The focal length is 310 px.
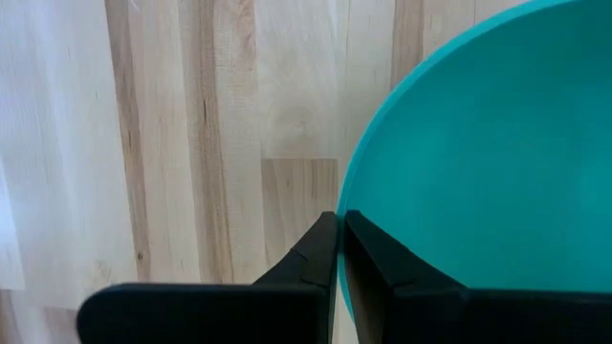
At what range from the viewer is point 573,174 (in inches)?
5.80

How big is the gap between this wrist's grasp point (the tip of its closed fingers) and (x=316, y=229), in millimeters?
24

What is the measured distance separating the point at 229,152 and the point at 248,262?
0.07 meters

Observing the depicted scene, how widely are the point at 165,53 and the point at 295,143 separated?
0.296 feet

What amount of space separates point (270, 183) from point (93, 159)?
4.47 inches

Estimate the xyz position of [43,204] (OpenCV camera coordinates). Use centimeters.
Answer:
(-17.4, 1.9, 20.1)

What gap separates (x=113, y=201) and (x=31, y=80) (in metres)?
0.09

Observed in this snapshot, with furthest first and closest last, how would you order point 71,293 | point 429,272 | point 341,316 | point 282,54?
point 71,293, point 341,316, point 282,54, point 429,272

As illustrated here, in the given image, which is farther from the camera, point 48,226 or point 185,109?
point 48,226

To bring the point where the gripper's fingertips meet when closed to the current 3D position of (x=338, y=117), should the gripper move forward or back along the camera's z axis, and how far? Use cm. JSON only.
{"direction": "forward", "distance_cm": 5.9}

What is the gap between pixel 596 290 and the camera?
0.483ft

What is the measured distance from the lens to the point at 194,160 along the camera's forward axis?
18.3 cm

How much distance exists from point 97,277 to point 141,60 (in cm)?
14.5

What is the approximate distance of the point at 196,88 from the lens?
17.6cm

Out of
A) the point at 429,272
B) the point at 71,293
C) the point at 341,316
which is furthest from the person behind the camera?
the point at 71,293

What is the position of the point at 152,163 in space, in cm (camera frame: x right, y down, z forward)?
(-9.5, -0.7, 18.7)

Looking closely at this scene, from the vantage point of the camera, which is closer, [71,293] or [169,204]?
[169,204]

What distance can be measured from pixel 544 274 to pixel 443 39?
0.13 m

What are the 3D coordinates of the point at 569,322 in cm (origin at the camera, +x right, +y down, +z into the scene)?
(3.0, 1.7, 3.5)

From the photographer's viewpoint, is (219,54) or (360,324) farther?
(219,54)

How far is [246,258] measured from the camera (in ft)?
0.62

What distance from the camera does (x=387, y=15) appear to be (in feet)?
0.52

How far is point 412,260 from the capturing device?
6.9 cm

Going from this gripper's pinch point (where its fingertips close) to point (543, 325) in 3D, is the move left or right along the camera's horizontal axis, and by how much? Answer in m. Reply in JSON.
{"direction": "right", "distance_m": 0.017}

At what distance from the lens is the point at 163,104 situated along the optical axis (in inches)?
7.08

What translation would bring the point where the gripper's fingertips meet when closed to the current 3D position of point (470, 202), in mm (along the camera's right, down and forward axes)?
(69, -6, 40)

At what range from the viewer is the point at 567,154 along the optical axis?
145 mm
